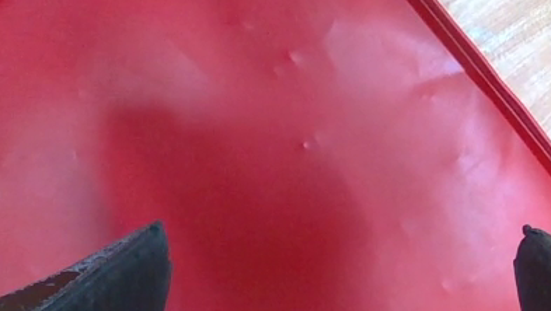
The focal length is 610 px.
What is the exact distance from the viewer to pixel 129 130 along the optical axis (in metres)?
0.209

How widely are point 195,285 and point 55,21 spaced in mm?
98

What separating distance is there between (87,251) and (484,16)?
0.160 meters

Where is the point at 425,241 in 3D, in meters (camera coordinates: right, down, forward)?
(0.055, 0.031, 0.216)

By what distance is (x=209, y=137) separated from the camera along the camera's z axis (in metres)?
0.210

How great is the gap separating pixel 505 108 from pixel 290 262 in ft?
0.313

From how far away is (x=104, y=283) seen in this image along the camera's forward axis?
0.368ft

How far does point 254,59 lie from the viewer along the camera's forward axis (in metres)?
0.209

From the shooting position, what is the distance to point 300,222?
213mm

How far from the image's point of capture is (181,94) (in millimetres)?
209

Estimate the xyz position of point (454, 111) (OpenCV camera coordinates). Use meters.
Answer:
(0.065, -0.016, 0.213)

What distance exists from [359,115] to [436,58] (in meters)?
0.035

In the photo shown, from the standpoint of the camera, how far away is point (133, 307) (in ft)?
0.415

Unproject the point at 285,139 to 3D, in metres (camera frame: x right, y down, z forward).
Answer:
(0.004, -0.005, 0.211)

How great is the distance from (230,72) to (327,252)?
7.1 centimetres

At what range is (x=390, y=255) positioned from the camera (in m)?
0.215

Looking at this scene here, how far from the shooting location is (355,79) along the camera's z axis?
0.692ft

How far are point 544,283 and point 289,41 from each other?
0.121 metres
